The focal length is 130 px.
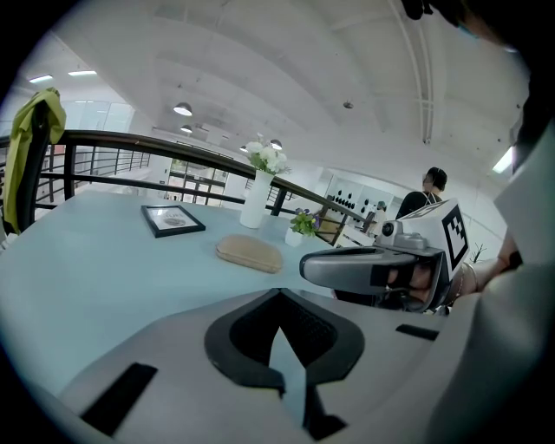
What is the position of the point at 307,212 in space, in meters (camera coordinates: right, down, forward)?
(0.118, -0.040, 0.500)

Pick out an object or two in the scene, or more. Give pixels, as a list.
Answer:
- black metal railing (130, 141)

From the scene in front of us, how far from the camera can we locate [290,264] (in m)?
0.385

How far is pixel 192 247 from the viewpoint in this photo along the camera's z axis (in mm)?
285

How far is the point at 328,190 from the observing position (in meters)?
5.005

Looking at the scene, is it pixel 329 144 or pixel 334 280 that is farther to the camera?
pixel 329 144

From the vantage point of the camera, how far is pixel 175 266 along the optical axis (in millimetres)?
211

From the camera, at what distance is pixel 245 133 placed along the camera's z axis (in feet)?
15.058

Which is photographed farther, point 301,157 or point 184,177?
point 184,177

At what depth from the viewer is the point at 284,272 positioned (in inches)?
13.06

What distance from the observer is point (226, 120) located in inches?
149.83

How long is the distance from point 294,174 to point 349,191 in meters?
2.237

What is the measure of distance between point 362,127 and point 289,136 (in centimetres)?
279.0

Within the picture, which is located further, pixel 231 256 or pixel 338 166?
pixel 338 166

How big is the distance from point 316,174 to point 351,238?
3.599 meters

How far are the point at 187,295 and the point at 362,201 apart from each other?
17.500 feet

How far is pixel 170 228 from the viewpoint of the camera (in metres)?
0.295

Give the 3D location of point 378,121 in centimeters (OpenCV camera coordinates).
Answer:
(251.7, -252.3, 226.2)
